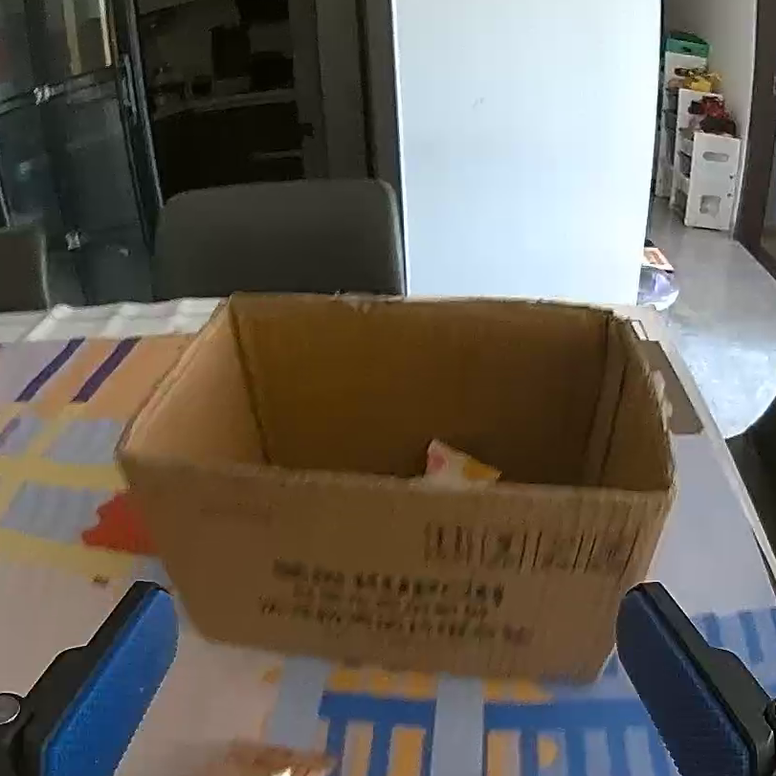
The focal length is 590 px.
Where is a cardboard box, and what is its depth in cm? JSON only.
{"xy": [269, 503], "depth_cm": 22.9}
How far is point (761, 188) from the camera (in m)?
2.791
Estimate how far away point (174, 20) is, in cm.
291.2
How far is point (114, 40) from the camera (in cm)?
125.0
